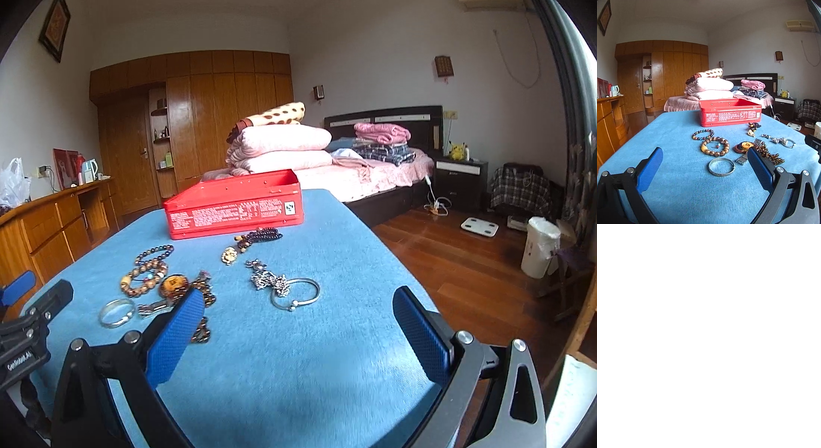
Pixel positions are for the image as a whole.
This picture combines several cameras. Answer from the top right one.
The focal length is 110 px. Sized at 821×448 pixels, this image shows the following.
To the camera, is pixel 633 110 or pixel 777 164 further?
pixel 633 110

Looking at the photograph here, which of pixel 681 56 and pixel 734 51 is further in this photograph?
pixel 681 56

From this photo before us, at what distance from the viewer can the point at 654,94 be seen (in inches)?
123.08

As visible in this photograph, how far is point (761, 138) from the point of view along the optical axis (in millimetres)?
267

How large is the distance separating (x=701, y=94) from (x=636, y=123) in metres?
1.813

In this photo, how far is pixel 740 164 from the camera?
0.582ft

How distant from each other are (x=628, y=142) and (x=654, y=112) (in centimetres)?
330.2

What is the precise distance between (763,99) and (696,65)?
295.1 centimetres

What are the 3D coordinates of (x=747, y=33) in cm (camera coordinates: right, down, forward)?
(120.9, -242.0, 241.4)

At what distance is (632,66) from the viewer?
9.318ft

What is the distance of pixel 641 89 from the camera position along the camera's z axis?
3245mm

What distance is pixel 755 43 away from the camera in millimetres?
2346

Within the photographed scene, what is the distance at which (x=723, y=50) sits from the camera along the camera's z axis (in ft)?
11.094

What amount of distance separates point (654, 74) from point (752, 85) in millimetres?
2954

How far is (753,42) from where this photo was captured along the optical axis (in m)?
2.379

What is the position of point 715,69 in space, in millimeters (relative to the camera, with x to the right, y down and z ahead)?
(110, -673, 1568)
